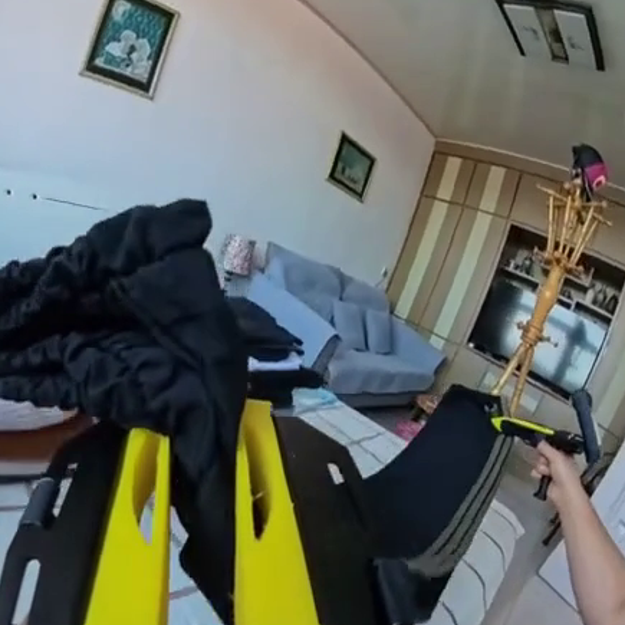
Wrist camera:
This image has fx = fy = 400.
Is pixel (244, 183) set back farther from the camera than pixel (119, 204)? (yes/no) Yes
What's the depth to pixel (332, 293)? Around 4.13 meters
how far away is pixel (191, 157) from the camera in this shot Around 3.07 meters
